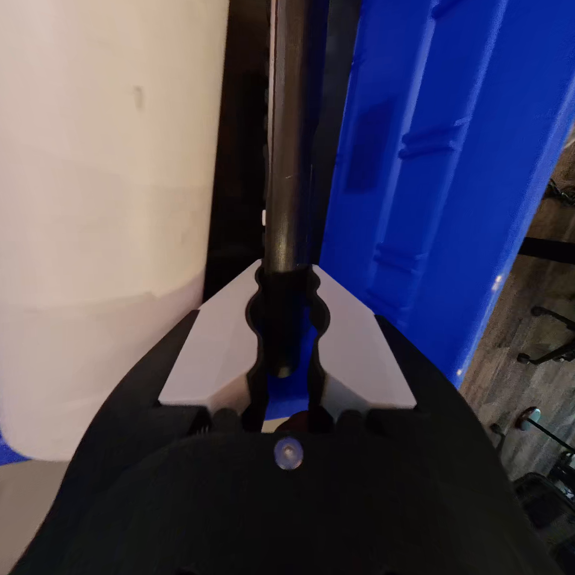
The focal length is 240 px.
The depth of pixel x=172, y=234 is 8.0 centimeters.
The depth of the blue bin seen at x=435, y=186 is 9.0 centimeters.
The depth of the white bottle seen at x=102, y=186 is 6.4 centimeters.
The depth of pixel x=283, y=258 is 10.9 centimeters.
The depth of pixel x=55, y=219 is 6.2 centimeters.
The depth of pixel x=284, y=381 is 14.6 centimeters.
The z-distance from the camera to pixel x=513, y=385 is 179.8 centimeters.
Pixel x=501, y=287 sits 7.5 centimeters from the camera.
